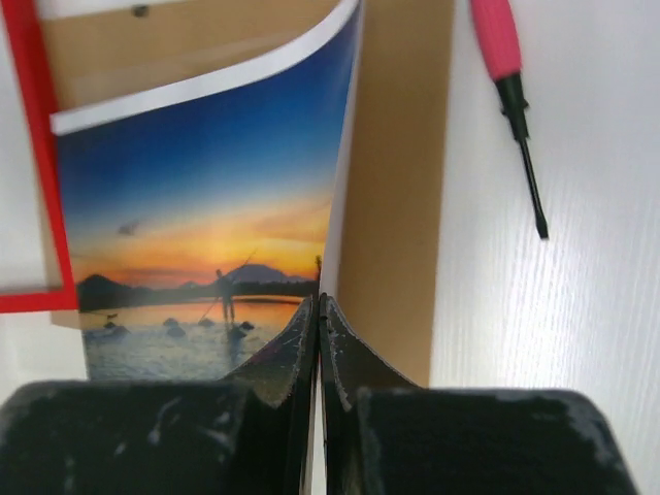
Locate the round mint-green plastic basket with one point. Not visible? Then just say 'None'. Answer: None
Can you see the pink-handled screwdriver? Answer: yes
